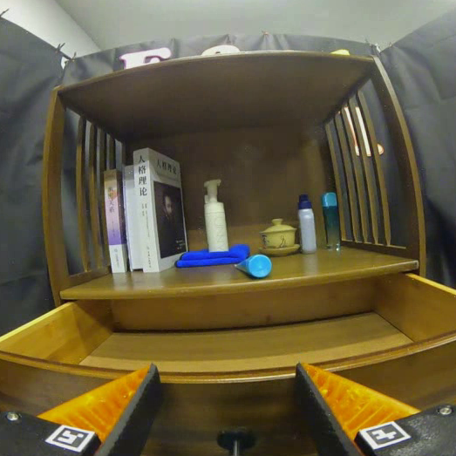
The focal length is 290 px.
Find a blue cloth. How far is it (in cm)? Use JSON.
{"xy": [200, 257], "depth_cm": 56.7}
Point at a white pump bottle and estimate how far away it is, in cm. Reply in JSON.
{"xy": [214, 207], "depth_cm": 60.2}
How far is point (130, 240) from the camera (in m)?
0.552
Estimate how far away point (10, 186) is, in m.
0.811
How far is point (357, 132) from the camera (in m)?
0.472
